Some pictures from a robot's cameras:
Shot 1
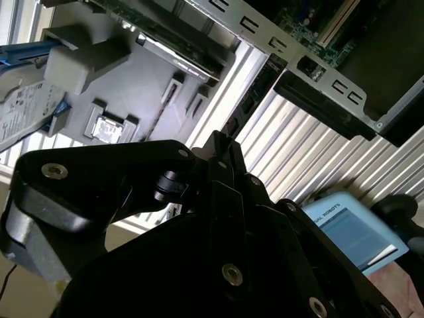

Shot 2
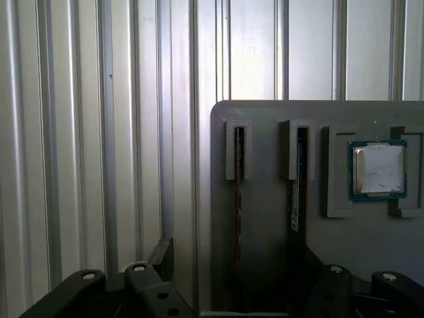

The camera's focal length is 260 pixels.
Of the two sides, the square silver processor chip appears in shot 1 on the left.
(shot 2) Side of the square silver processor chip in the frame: right.
